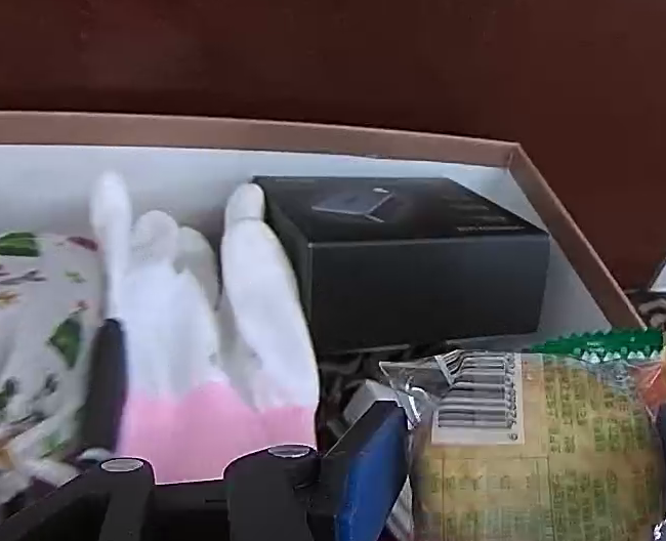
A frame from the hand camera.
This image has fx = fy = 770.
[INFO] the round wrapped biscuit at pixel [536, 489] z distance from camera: 12.9 centimeters.
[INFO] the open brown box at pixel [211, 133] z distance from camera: 32.8 centimeters.
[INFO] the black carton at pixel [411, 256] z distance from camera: 28.2 centimeters.
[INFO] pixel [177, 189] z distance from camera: 33.2 centimeters.
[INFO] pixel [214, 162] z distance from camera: 33.5 centimeters.
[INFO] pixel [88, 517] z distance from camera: 9.5 centimeters.
